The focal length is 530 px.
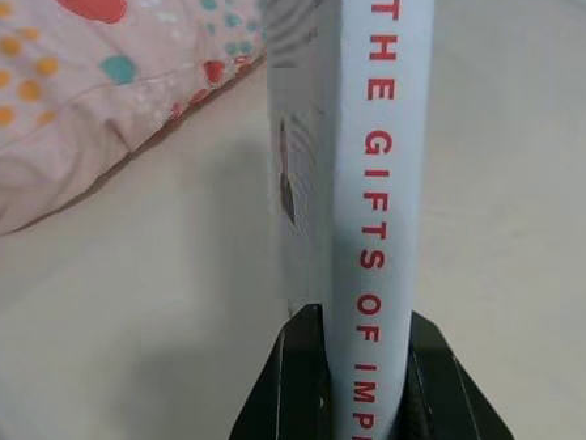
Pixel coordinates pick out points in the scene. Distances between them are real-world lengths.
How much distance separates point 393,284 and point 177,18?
0.446 m

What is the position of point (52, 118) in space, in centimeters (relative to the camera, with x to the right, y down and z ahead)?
(-16.9, -7.1, 38.9)

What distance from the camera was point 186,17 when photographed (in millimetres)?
473

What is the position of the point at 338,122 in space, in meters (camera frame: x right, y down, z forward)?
(0.006, -0.012, 0.070)

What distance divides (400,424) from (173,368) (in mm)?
269

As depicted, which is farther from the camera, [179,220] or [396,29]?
[179,220]

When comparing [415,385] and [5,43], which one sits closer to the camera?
[415,385]

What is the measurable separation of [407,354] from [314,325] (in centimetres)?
1.6

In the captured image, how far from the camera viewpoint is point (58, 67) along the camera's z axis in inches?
15.31

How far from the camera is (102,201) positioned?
16.49 inches

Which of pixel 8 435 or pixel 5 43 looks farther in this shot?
pixel 5 43

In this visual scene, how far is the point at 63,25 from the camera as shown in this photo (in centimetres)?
40.1

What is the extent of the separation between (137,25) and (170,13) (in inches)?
1.41

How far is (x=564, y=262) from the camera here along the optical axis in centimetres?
42.0

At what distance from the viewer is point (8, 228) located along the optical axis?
38.9cm

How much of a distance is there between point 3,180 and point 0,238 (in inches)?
1.77

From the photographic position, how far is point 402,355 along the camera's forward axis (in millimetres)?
74

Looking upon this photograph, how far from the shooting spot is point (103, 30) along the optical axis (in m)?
0.418

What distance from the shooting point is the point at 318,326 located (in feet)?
0.273

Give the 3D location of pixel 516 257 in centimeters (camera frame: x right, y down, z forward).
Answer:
(17.6, 3.0, 41.8)

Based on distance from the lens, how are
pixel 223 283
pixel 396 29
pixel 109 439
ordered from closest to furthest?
pixel 396 29, pixel 109 439, pixel 223 283

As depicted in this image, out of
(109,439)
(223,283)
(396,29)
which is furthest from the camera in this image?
(223,283)
